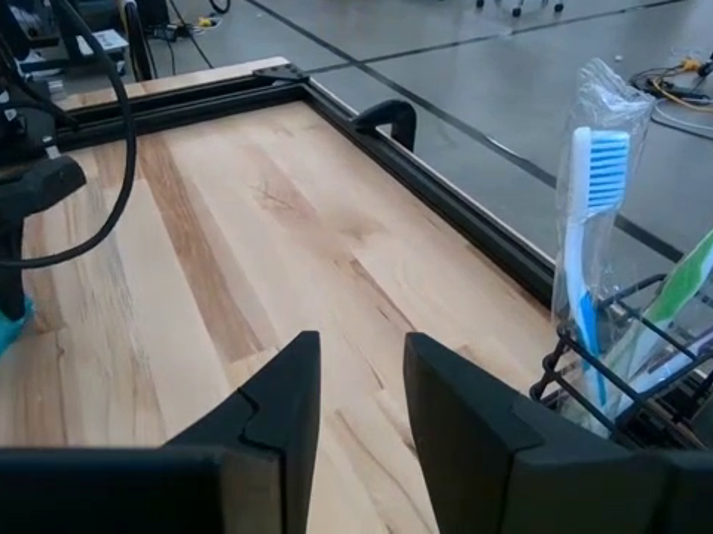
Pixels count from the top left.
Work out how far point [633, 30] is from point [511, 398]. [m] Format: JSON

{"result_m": 4.39}

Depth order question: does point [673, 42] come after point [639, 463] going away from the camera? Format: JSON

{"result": true}

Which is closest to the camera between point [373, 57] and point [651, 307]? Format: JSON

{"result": "point [651, 307]"}

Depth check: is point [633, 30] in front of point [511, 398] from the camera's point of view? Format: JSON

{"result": false}

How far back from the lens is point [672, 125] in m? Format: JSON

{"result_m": 2.52}

